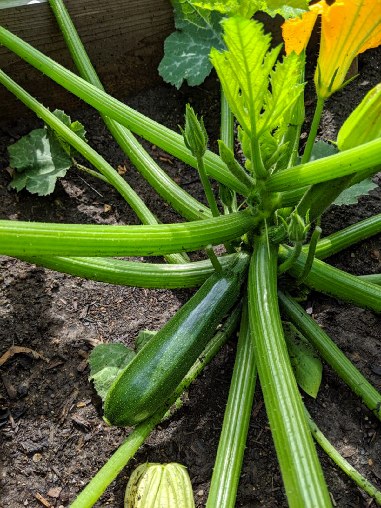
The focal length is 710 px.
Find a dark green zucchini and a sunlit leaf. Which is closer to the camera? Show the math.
Dark green zucchini: pixel (172, 349), depth ≈ 60.1 cm
Sunlit leaf: pixel (256, 77), depth ≈ 51.3 cm
Comparison: 51.3 < 60.1
Closer: sunlit leaf
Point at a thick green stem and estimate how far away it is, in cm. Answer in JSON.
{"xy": [133, 270], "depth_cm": 63.7}
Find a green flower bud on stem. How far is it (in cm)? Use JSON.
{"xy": [194, 133], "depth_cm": 57.1}
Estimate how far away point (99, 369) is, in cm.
66.1
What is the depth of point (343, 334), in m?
0.700
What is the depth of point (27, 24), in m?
0.795
